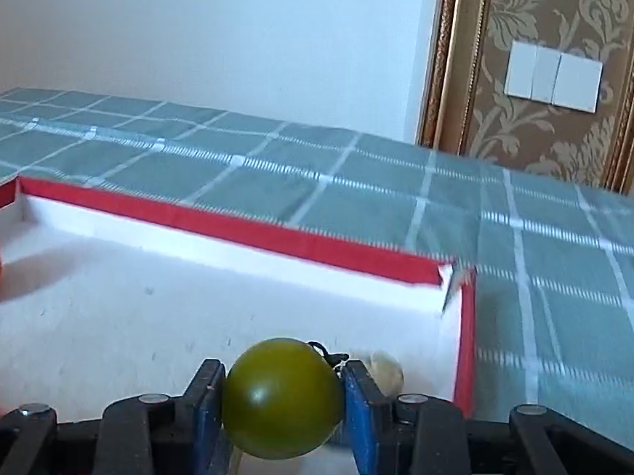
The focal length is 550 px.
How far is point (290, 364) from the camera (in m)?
0.13
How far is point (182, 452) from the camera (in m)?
0.09
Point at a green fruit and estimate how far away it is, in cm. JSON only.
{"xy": [281, 394], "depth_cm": 12.9}
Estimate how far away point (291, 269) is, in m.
0.33
